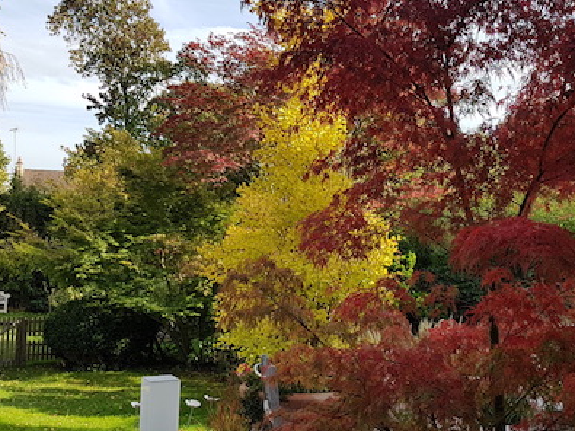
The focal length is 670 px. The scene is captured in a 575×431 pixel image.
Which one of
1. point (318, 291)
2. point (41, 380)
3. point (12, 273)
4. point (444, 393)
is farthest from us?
point (12, 273)

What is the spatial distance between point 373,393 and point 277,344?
3.36m

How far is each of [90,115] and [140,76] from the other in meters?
1.73

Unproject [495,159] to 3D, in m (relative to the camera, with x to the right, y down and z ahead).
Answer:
(0.84, -0.23, 2.80)

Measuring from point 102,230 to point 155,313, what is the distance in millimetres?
1539

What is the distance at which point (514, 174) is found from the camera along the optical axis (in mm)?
2738

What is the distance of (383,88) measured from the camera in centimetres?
282

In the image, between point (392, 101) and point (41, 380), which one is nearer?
point (392, 101)

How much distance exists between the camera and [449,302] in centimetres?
282

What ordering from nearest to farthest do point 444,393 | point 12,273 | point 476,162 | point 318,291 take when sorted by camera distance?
point 444,393, point 476,162, point 318,291, point 12,273

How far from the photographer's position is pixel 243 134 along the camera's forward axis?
853 centimetres

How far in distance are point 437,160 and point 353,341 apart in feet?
3.07

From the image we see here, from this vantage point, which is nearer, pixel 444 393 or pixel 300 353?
pixel 444 393

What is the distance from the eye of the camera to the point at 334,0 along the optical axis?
2.97m

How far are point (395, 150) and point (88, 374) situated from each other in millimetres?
8188

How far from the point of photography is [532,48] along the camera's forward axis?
282cm

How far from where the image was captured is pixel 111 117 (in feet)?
56.7

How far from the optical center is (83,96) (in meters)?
17.4

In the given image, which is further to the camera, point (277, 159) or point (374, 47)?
point (277, 159)

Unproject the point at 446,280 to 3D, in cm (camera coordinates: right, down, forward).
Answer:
(243, 100, 1050)

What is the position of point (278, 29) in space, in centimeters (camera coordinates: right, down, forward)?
(-4, -87, 319)

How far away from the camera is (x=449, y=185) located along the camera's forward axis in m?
2.93

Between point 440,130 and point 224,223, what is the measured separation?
281 inches
